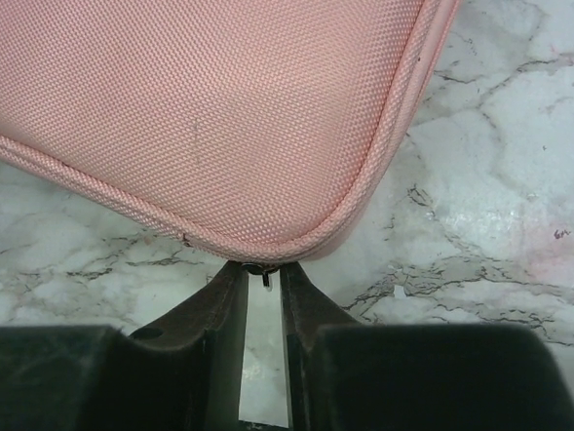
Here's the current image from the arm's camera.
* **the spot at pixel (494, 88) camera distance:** 20.4 centimetres.
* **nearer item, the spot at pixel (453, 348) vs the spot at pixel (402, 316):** The spot at pixel (453, 348).
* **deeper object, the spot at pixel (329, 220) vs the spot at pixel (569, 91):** The spot at pixel (569, 91).
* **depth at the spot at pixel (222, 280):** 11.2 centimetres.
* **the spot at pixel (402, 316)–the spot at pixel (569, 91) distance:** 14.5 centimetres.
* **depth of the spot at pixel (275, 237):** 11.2 centimetres.
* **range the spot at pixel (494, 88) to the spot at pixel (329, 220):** 15.2 centimetres.
